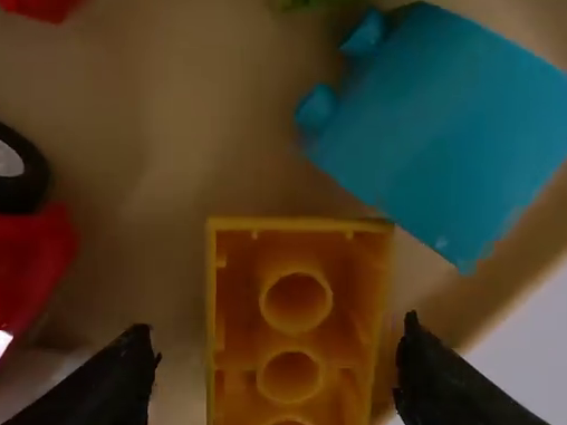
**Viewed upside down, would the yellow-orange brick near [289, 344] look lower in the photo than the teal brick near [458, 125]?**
no

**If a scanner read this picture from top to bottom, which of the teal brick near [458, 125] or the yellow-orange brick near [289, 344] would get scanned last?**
the yellow-orange brick

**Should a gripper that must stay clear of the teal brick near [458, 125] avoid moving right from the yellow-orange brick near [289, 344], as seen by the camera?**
yes

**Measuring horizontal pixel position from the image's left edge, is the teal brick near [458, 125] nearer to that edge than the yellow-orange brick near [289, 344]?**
no

